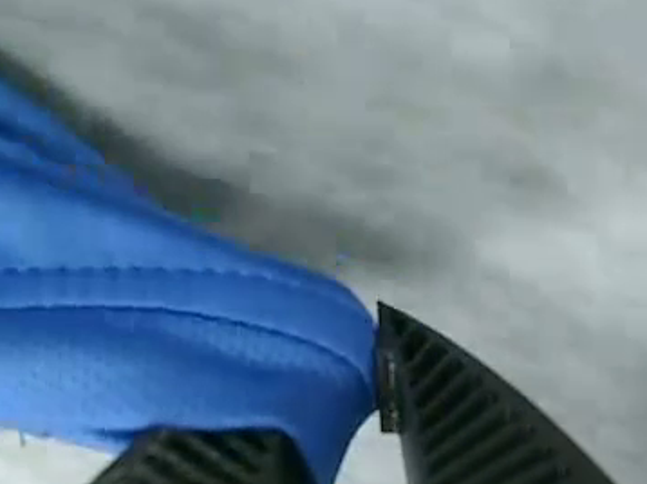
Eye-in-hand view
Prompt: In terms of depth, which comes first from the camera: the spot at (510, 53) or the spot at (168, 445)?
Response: spot at (168, 445)

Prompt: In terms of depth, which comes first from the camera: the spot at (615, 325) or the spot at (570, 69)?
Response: spot at (570, 69)

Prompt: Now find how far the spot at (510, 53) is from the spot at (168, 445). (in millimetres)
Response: 76

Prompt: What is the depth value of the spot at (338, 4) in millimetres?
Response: 126

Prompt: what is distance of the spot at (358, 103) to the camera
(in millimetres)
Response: 133

